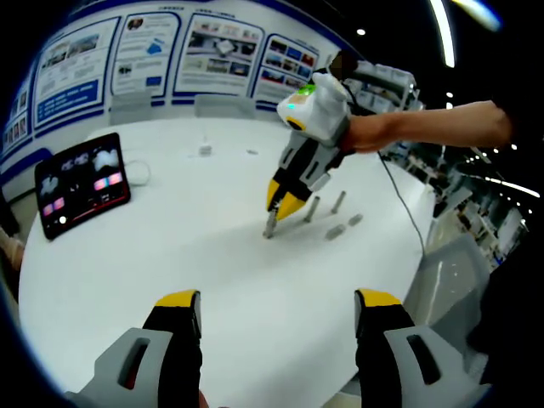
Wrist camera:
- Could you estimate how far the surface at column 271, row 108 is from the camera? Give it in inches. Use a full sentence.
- In this image, the depth of the surface at column 271, row 108 is roughly 90.5 inches.
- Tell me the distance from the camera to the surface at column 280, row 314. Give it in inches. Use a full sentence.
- From the lens, the surface at column 280, row 314 is about 7.6 inches away.
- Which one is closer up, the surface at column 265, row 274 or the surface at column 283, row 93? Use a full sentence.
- Comparing the surface at column 265, row 274 and the surface at column 283, row 93, the smaller distance from the camera belongs to the surface at column 265, row 274.
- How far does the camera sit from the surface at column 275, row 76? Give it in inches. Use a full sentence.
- Measured from the camera, the surface at column 275, row 76 is 77.3 inches away.
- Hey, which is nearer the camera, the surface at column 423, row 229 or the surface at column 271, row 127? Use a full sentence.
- Of the surface at column 423, row 229 and the surface at column 271, row 127, nearest the camera position is the surface at column 423, row 229.
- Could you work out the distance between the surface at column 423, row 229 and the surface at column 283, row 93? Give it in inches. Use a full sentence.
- The real-world distance between the surface at column 423, row 229 and the surface at column 283, row 93 is approximately 97.7 inches.
